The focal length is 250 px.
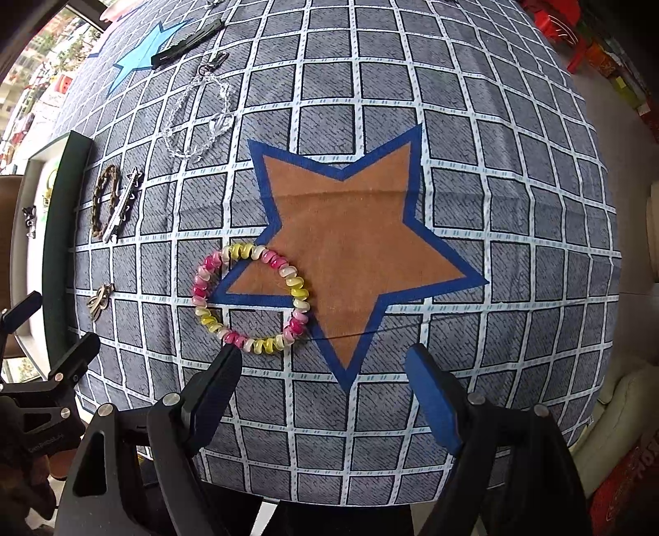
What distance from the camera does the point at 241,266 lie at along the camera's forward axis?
14.4 cm

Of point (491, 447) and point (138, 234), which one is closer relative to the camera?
point (491, 447)

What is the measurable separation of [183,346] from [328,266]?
0.11 meters

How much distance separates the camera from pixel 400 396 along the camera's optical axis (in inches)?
5.49

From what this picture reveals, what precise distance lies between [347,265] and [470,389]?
11.5 centimetres

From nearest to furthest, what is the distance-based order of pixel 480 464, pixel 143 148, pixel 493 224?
pixel 480 464 → pixel 493 224 → pixel 143 148

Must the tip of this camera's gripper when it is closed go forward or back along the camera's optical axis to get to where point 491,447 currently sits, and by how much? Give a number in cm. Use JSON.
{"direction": "back", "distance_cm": 8.1}

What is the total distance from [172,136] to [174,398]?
0.18 metres

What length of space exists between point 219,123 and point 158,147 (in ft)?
0.19

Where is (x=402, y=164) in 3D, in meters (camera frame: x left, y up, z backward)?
(-0.046, 0.068, -0.131)

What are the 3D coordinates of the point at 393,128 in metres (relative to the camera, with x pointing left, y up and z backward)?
(-0.043, 0.094, -0.130)

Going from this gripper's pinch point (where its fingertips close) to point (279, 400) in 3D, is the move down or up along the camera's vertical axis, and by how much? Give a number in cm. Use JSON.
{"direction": "down", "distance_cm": 4.0}

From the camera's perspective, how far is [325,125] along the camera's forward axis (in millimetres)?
134

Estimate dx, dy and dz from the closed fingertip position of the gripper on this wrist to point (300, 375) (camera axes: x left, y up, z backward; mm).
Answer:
(14, -20, -16)

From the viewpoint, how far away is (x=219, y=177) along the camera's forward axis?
14.3 cm

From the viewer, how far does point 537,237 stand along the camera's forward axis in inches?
4.87

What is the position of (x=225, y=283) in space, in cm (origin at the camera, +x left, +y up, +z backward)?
(5.9, -0.1, -14.6)

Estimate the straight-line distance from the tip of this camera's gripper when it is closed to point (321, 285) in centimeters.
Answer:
3.6

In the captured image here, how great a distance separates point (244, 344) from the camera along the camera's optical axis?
142mm

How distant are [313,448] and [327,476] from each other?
31 mm

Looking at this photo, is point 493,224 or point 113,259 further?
point 113,259

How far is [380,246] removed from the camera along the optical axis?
136 mm

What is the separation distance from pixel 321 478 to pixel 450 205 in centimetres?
20.9

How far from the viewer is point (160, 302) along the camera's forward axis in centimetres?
15.2

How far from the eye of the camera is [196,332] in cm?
15.1

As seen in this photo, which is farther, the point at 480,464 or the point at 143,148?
the point at 143,148

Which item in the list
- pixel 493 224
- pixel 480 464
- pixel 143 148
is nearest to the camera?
pixel 480 464
